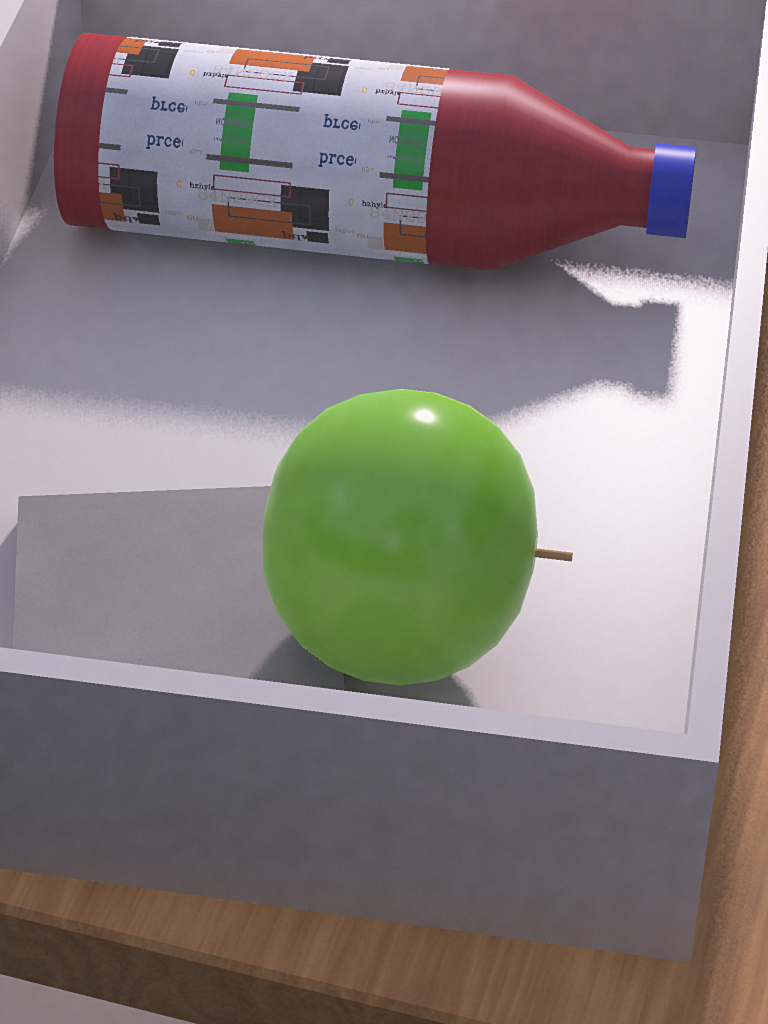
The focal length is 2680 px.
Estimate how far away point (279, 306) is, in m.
0.89
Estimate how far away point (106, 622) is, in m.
0.76
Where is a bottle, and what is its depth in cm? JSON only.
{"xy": [344, 156], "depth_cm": 86.1}
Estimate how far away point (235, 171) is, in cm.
86.7
